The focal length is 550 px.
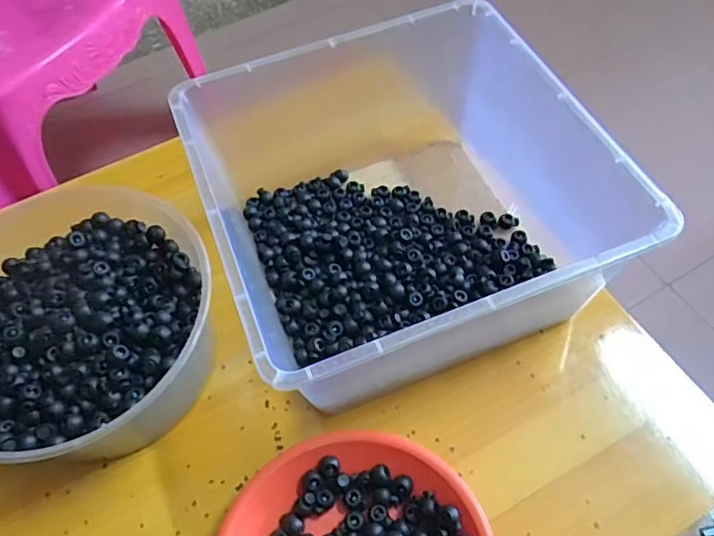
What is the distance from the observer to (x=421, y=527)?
0.394 meters

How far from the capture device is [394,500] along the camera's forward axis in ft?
1.342

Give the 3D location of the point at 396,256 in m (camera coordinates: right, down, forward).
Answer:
(0.037, -0.010, 0.514)

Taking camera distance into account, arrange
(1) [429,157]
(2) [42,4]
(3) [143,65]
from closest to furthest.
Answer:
(1) [429,157] → (2) [42,4] → (3) [143,65]

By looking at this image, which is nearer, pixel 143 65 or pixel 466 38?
pixel 466 38

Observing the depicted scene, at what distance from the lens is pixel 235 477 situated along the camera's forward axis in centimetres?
43.5

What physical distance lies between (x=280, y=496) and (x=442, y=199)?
321 millimetres

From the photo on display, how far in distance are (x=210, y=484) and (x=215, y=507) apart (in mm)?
19

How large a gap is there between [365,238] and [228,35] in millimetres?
1090

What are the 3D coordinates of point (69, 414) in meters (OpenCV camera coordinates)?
(-0.206, 0.105, 0.393)

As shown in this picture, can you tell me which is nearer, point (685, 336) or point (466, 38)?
point (466, 38)

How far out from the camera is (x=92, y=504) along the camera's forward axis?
0.431 meters

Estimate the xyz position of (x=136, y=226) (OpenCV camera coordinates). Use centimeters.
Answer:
(-19.0, -3.5, 48.2)

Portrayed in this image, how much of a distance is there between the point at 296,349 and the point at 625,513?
28.7 cm

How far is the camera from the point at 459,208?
0.557 meters

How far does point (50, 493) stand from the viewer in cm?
43.7

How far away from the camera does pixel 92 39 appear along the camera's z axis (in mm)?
918

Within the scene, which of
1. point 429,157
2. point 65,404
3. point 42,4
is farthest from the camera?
point 42,4

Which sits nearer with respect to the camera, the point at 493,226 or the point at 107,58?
the point at 493,226

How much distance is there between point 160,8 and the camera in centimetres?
105.6

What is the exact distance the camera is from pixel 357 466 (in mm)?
417

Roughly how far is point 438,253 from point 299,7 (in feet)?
4.091

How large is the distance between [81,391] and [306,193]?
281mm
